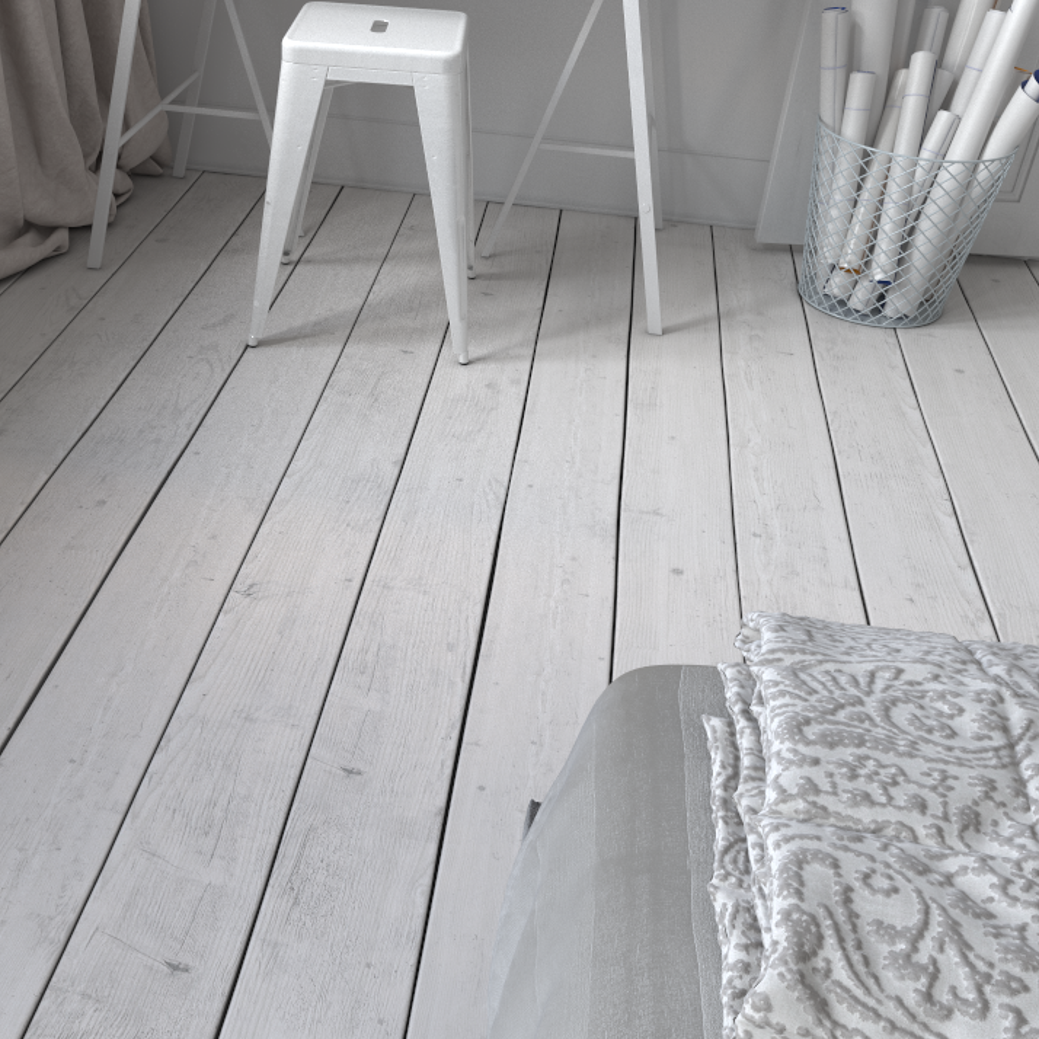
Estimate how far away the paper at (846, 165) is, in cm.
253.1
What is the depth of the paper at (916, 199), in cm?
255.4
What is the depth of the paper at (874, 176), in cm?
253.9
